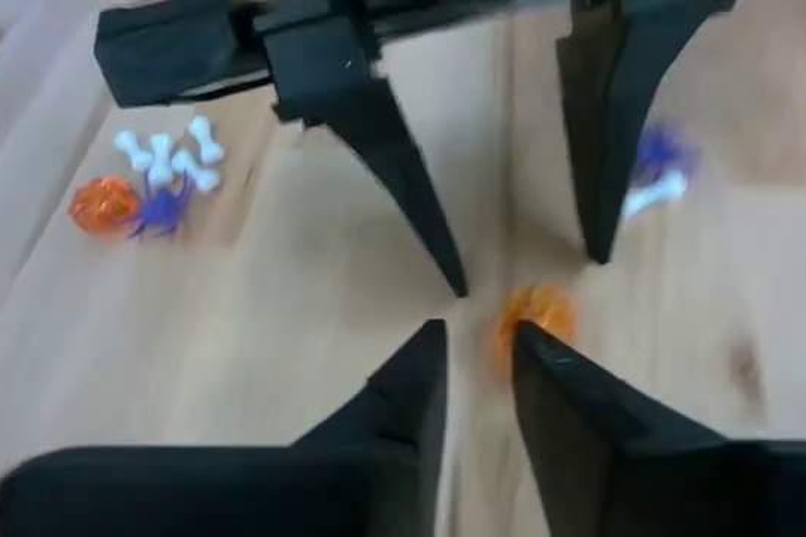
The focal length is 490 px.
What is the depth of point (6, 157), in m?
0.218
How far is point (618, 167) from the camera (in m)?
0.138
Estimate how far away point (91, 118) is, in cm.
22.5
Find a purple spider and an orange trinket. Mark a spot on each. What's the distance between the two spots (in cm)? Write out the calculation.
Purple spider: pixel (163, 203), depth ≈ 19.3 cm
Orange trinket: pixel (106, 202), depth ≈ 19.0 cm
Gap in the image plane ≈ 2.1 cm
Depth gap = 19.3 - 19.0 = 0.3 cm
Straight-line distance = √(gap in the image plane² + depth gap²) = √(2.1² + 0.3²) = 2.1 cm
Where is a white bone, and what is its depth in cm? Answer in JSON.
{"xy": [212, 151], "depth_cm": 20.2}
